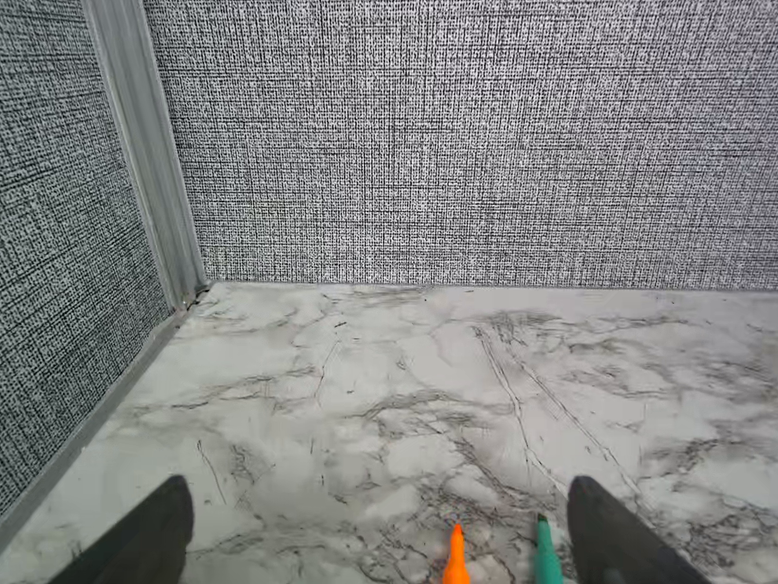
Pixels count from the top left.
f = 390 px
[request] Can you tell me the distance from the gripper's fingers to the orange pen seen at [457, 569]? A rough figure will do.
[reply] 17 cm
